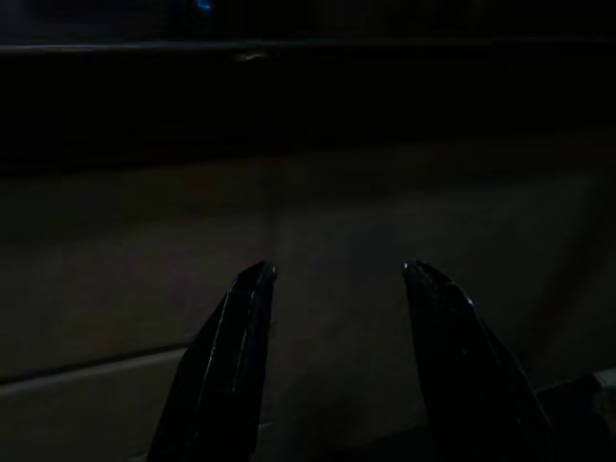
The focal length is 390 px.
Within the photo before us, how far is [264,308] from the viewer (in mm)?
92

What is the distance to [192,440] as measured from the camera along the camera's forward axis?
63 millimetres

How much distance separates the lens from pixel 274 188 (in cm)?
25.5

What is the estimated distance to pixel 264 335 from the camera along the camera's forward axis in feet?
0.294

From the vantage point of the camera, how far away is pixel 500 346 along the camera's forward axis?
0.076 meters

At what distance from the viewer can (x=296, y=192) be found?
266mm

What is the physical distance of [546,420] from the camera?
0.207 ft
